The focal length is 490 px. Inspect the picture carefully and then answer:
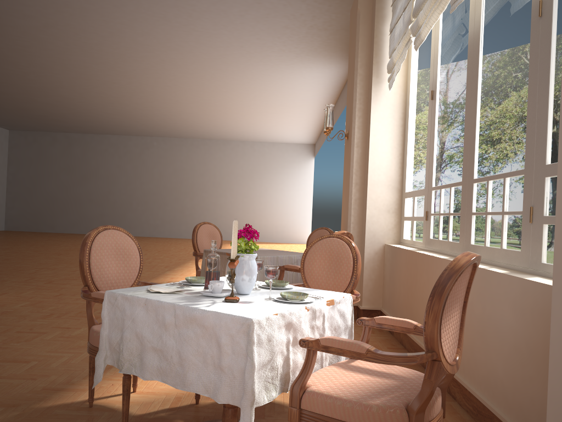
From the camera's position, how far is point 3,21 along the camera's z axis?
792 centimetres

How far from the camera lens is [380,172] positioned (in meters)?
4.88

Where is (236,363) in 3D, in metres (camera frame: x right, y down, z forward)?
(-0.15, 0.49, 1.64)

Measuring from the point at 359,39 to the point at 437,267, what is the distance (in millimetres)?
2849

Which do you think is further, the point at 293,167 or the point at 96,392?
the point at 293,167

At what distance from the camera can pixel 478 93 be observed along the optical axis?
10.1 feet

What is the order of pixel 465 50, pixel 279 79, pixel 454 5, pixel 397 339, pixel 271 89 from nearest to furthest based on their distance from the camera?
pixel 454 5, pixel 465 50, pixel 397 339, pixel 279 79, pixel 271 89

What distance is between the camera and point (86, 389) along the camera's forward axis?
108 inches

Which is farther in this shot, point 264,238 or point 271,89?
point 264,238

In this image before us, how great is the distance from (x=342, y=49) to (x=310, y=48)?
1.87 feet

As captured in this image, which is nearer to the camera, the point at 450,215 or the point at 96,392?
the point at 96,392

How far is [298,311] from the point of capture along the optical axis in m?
1.85

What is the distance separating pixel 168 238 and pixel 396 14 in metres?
15.5

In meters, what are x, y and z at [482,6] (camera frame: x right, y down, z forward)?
(1.28, -1.33, 3.09)

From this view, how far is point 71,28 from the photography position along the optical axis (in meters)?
8.10

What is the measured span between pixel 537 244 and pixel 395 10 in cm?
321

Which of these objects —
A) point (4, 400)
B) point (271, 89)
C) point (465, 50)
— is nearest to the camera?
point (4, 400)

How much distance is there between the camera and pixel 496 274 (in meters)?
2.37

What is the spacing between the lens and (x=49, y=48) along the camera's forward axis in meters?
9.19

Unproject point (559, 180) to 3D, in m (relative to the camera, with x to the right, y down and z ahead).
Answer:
(0.72, -0.09, 1.26)

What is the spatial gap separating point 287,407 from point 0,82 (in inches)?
484

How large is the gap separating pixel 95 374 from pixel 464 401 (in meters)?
1.94

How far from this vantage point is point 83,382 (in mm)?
2846
